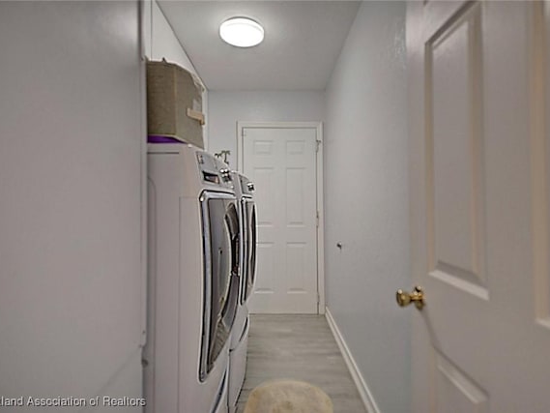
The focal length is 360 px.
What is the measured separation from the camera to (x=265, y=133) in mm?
4072

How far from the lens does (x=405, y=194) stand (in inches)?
59.5

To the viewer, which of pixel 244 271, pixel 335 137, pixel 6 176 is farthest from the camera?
pixel 335 137

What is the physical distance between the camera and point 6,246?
1.76ft

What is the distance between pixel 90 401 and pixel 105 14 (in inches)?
33.2

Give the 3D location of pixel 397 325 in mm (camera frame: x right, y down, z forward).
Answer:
(547, 529, 1600)

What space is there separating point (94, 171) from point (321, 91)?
3.61 metres

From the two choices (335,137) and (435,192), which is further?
(335,137)

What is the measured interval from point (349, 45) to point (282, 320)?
2.70 meters

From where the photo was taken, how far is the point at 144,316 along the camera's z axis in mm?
1057

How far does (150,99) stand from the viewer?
130cm

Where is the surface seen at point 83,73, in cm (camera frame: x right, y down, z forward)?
(-39, -27, 73)

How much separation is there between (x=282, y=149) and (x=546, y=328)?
3.67 metres

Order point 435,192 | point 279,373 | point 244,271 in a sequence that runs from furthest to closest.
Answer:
point 279,373 → point 244,271 → point 435,192

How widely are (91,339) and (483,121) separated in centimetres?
87

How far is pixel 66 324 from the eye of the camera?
2.16 ft

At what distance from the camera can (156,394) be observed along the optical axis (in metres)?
1.19

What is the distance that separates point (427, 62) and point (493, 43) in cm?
26

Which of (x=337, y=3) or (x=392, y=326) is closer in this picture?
(x=392, y=326)

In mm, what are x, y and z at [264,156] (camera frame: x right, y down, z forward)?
(-119, -568, 4076)

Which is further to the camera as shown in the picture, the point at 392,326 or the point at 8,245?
the point at 392,326

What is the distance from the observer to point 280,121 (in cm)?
406

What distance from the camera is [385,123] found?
178cm
